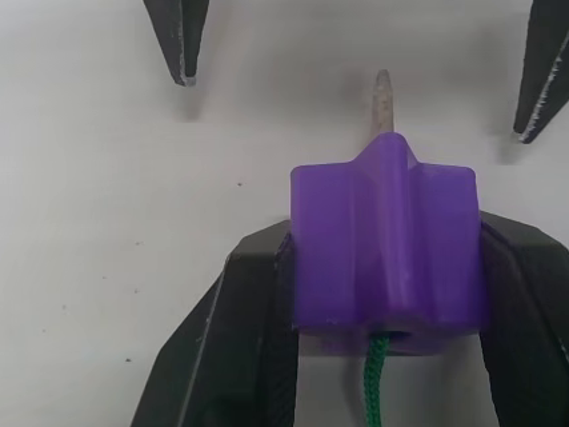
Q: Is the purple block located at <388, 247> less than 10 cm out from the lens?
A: Yes.
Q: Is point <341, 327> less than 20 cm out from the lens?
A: Yes.
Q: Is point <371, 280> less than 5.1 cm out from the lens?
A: No.
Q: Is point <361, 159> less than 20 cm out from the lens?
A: Yes.
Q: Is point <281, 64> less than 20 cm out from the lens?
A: Yes.
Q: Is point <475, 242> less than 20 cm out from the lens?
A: Yes.
